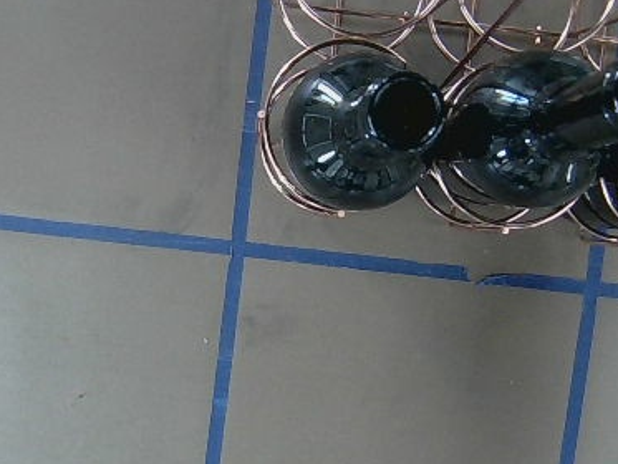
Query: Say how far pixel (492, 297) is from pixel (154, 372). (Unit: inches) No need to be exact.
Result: 9 in.
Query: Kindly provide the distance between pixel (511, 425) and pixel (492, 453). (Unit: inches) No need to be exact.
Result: 1 in.
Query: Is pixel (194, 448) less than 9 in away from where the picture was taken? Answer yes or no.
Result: No.
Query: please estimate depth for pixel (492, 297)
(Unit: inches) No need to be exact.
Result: 20 in.
